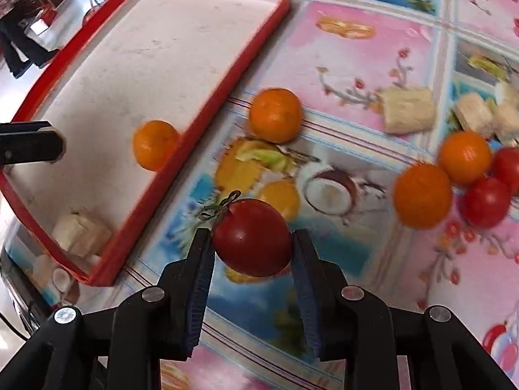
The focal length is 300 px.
Before the grasp: does the red tomato fit within a 10 millimetres grip aperture? (yes/no)
no

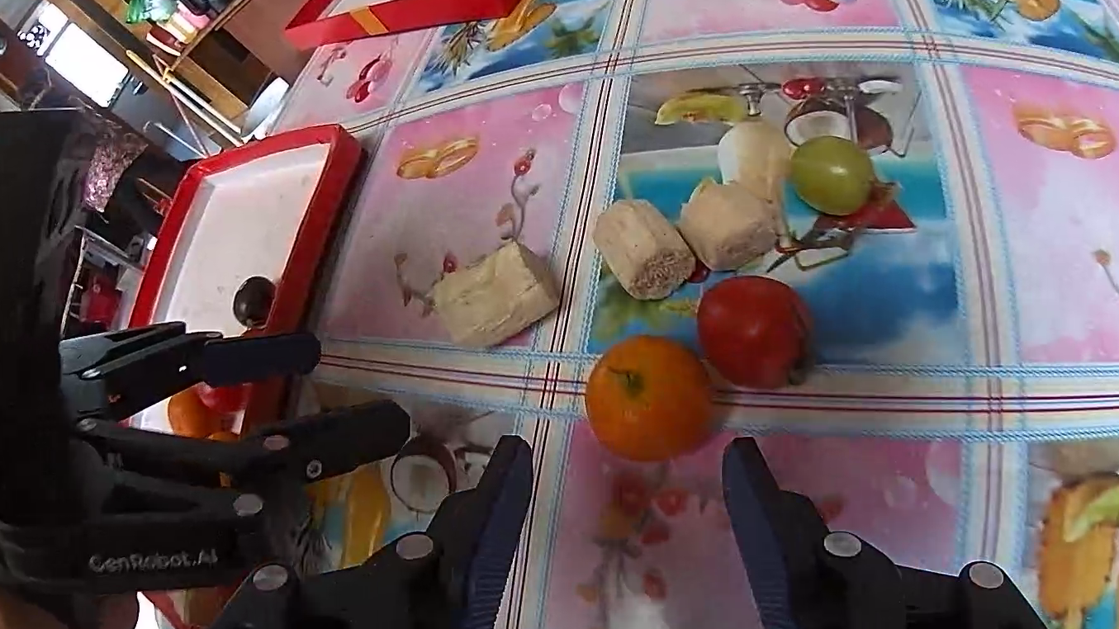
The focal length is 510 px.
Before the grasp: does the orange fit within a 20 millimetres grip aperture? (yes/no)
no

